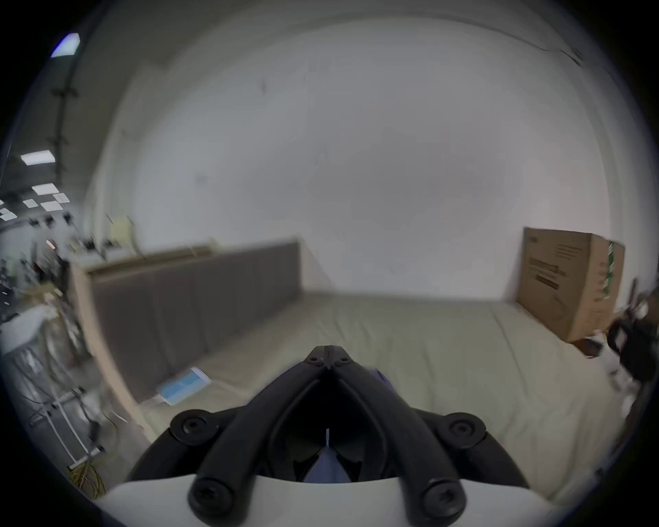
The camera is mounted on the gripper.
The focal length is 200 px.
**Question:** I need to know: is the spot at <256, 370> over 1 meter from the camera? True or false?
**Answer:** False

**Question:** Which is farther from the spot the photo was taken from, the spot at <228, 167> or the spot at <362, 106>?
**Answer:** The spot at <228, 167>

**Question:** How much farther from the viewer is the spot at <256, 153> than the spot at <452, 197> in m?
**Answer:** ~0.33 meters

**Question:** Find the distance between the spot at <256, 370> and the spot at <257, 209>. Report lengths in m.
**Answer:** ~1.18 meters

